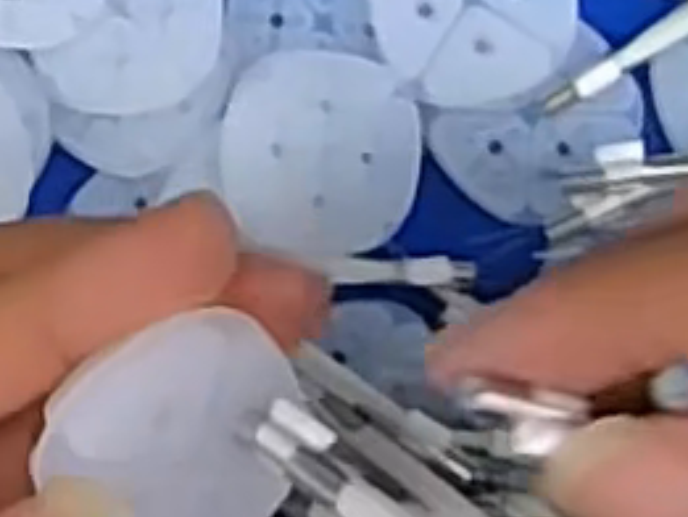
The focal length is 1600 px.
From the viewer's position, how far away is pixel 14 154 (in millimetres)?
280

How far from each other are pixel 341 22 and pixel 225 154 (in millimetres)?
35

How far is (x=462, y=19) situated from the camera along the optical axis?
0.288 m

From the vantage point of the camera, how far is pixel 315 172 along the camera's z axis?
287 millimetres

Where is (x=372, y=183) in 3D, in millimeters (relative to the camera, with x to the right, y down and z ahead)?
(5, -13, 289)

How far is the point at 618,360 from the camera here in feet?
0.565

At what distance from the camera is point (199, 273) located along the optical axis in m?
0.191

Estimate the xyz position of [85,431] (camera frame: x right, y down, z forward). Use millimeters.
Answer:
(-30, 20, 185)

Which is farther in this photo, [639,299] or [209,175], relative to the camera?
[209,175]

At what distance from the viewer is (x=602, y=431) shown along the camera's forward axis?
0.176 meters

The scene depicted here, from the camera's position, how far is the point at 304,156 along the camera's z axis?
0.938 feet

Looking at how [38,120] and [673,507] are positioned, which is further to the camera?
[38,120]

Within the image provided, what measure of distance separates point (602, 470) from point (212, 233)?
53 millimetres

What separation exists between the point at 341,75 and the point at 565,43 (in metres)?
0.040

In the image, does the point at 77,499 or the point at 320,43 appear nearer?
the point at 77,499

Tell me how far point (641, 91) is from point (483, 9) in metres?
0.033

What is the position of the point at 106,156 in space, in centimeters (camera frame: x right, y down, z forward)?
(-4.4, -1.9, 29.5)

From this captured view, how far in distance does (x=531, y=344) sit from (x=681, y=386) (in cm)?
1.6

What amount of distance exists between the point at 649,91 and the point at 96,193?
0.337 feet

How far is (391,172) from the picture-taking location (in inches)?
11.41

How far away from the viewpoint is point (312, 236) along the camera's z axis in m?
0.287
